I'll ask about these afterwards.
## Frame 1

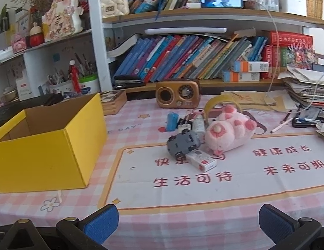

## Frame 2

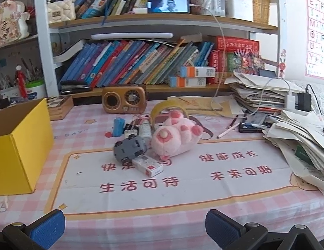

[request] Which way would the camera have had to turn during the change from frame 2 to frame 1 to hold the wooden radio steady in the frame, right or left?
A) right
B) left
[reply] A) right
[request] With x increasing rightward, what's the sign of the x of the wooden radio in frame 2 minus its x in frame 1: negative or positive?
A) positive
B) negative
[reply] B) negative
